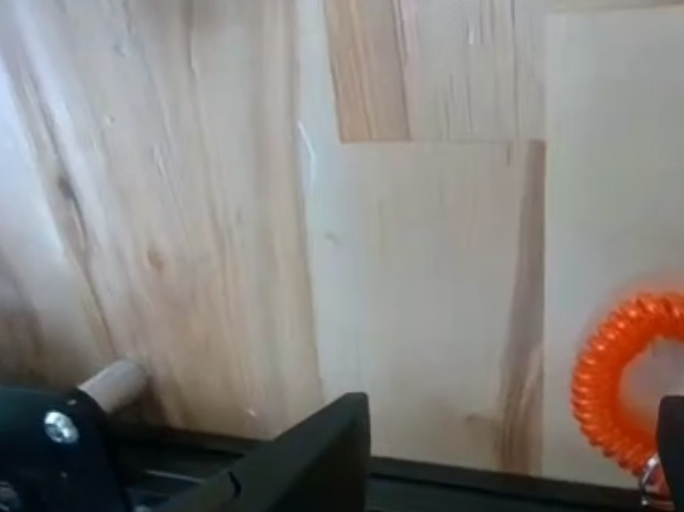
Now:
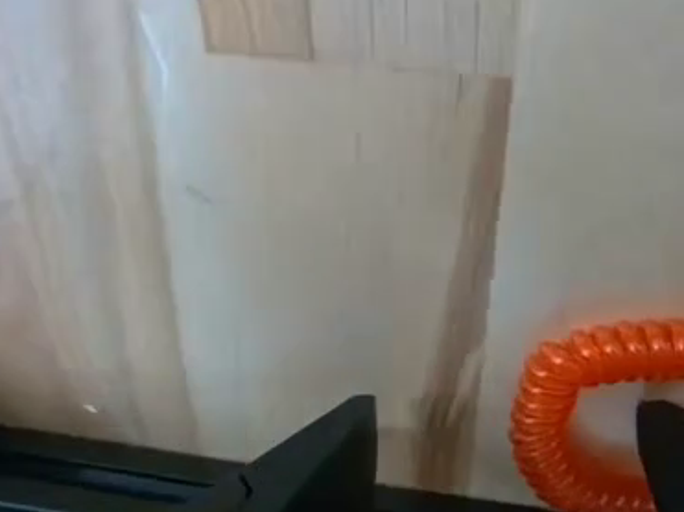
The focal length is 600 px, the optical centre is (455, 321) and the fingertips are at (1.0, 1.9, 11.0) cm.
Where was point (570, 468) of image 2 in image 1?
[624, 431]
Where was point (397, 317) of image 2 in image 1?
[476, 326]
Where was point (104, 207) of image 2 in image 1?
[269, 256]
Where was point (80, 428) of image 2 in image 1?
[243, 430]
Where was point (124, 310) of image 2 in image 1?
[280, 332]
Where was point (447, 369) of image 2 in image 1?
[516, 365]
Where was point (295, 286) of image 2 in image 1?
[399, 305]
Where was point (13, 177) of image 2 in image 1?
[213, 239]
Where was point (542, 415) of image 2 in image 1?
[595, 383]
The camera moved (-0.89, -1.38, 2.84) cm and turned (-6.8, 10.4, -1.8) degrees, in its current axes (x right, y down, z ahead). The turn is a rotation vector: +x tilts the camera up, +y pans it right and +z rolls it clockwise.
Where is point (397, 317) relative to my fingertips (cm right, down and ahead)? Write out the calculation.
In image 1: (476, 326)
Lens distortion: small
Without the rotation = (476, 326) rotated by (6.8, -10.4, 1.8) degrees = (367, 253)
Disparity in y = 253 - 317 = -64 px
Pixels from centre = 253 - 321 = -68 px
Depth = (focal length · move down - pixels from centre · move ahead) / disparity = (600 · (-1.38) - (-68) · 2.84) / (-64) = (-828 - (-193.12)) / (-64) = -634.88 / (-64) = 9.9 cm
Right of the camera = (x - centre x) · depth / focal length = (397 - 455) · 9.9 / 600 = -1.0 cm
Down from the camera = (y - centre y) · depth / focal length = (317 - 321) · 9.9 / 600 = -0.1 cm
From the fingertips = (right, down, depth) - fingertips = (-1.0, -0.1, 9.9) - (1.0, 1.9, 11.0) = (-2.0, -2.0, -1.1) cm
If I closed now, would that point be between the fingertips? no
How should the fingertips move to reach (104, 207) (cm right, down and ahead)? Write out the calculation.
In image 1: (269, 256)
Lens distortion: small
Without the rotation = (269, 256) rotated by (6.8, -10.4, 1.8) degrees = (139, 166)
Disparity in y = 166 - 207 = -41 px
Pixels from centre = 166 - 321 = -155 px
Depth = (focal length · move down - pixels from centre · move ahead) / disparity = (600 · (-1.38) - (-155) · 2.84) / (-41) = (-828 - (-440.2)) / (-41) = -387.8 / (-41) = 9.5 cm
Right of the camera = (x - centre x) · depth / focal length = (104 - 455) · 9.5 / 600 = -5.6 cm
Down from the camera = (y - centre y) · depth / focal length = (207 - 321) · 9.5 / 600 = -1.8 cm
From the fingertips = (right, down, depth) - fingertips = (-5.6, -1.8, 9.5) - (1.0, 1.9, 11.0) = (-6.6, -3.7, -1.5) cm
If I closed now, would that point be between the fingertips? no
